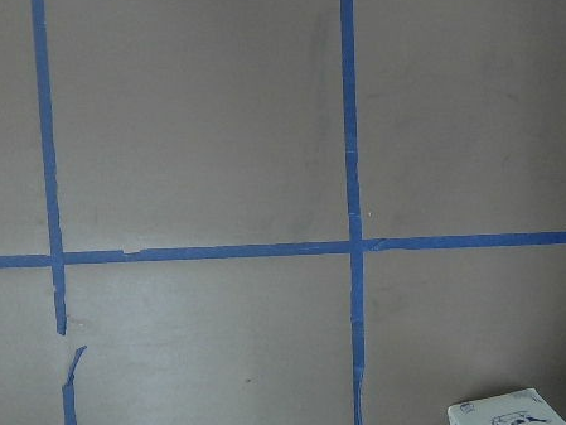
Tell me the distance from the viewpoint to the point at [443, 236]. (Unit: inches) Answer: 18.5 in
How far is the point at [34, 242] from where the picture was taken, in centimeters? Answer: 49.3 cm
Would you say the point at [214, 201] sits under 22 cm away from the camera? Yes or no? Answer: no
